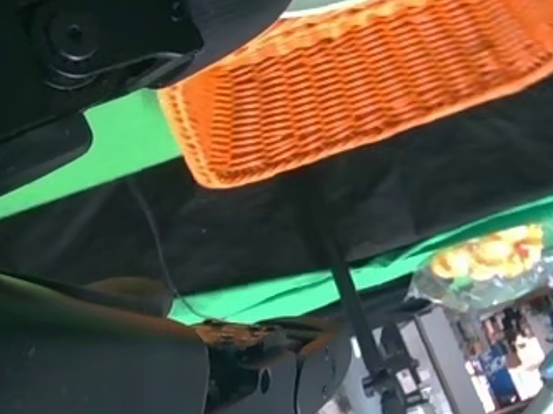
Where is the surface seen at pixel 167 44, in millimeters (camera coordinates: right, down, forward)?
(-15, -23, 88)

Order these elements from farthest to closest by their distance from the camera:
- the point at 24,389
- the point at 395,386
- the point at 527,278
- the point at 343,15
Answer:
the point at 527,278 → the point at 395,386 → the point at 343,15 → the point at 24,389

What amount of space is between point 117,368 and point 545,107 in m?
1.040

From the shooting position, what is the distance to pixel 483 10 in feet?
1.603

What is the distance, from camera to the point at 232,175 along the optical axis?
48.5 centimetres

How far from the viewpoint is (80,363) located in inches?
2.51

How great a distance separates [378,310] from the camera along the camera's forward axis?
130.5 centimetres

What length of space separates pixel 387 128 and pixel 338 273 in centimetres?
46.4

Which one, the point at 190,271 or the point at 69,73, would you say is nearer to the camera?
the point at 69,73

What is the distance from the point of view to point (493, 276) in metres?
1.064

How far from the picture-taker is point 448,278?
3.526 feet

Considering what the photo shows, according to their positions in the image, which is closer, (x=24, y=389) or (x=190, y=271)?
(x=24, y=389)

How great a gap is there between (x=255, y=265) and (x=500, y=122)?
432 mm

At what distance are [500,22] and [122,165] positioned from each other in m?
0.336

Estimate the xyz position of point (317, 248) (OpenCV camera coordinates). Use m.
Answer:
(0.058, 0.060, 0.959)

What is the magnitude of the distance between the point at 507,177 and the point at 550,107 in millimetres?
134

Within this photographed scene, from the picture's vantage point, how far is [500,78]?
0.493 meters

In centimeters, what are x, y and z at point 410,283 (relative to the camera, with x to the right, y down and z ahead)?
(23.2, 13.3, 115.4)

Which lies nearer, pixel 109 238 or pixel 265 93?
pixel 265 93

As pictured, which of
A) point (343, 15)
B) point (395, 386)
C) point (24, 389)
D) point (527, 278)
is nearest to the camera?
point (24, 389)

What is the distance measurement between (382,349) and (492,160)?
1.083ft

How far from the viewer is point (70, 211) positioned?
977mm

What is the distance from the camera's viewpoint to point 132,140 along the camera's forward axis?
54.3 centimetres
